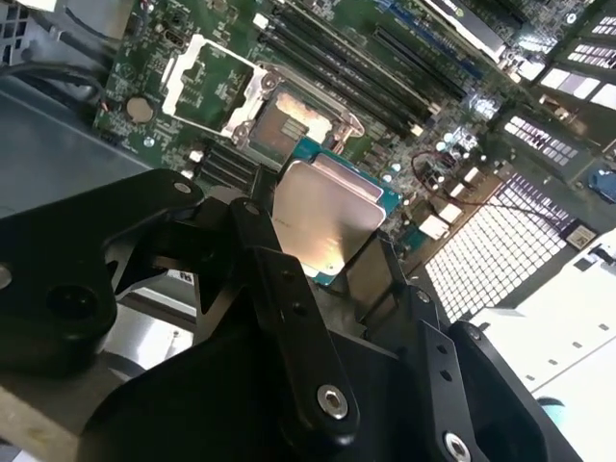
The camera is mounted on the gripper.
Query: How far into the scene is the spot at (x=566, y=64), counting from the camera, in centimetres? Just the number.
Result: 27.8
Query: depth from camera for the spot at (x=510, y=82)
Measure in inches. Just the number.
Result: 9.3
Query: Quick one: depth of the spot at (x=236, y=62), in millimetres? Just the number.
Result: 289
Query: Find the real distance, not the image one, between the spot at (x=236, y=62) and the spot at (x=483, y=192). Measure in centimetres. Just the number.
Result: 22.7
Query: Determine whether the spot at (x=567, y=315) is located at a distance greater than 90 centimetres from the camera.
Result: no
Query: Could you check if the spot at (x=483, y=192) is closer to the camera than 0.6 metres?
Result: yes
